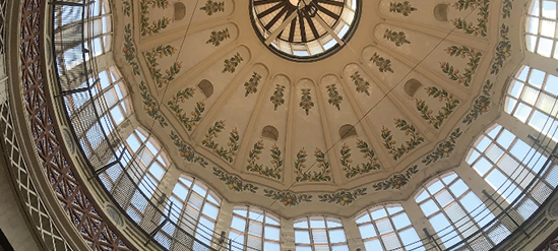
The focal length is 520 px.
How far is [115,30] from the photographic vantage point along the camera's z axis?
20.5m

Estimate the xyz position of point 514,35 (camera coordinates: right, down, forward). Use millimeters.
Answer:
(9711, -3720, 21406)

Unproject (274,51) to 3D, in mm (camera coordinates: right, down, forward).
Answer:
(-186, -3557, 25295)

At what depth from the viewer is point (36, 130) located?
533 inches

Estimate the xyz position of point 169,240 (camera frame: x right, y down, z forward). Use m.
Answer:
(-3.58, 3.75, 17.02)

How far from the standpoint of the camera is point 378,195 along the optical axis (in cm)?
2212

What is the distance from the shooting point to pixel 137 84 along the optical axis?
2152 centimetres

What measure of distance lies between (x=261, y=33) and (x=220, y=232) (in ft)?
33.7

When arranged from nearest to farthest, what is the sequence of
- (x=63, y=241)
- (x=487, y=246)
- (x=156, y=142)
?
(x=63, y=241) → (x=487, y=246) → (x=156, y=142)

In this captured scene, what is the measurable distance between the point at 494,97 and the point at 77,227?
1687 cm

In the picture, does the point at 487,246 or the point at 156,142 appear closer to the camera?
the point at 487,246

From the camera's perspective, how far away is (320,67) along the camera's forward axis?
25.5 meters

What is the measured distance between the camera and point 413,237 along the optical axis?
1970cm

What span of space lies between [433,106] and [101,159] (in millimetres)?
14558

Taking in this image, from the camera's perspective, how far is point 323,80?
2563cm

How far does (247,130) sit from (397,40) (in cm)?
827

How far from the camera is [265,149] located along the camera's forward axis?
24111mm

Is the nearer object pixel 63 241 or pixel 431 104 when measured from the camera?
pixel 63 241

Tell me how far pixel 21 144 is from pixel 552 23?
60.3 feet

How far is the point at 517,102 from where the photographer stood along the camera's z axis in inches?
815

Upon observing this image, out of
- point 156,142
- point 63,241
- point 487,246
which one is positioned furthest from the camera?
point 156,142

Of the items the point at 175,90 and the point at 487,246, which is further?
the point at 175,90

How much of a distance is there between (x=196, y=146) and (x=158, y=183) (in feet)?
11.2
